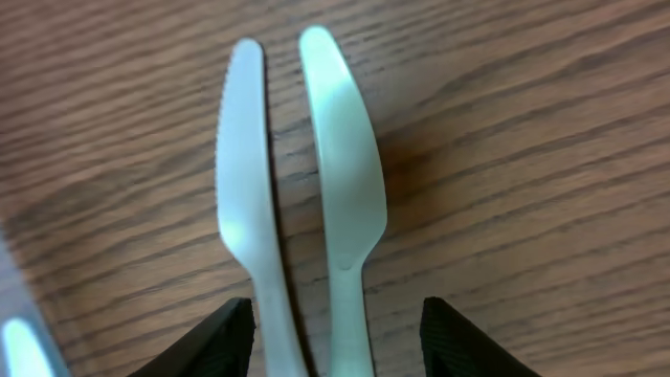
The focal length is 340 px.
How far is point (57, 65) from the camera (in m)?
0.122
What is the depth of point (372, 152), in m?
0.119
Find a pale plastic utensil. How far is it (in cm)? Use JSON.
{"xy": [350, 165], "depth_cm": 11.9}
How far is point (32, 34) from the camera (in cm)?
12.1
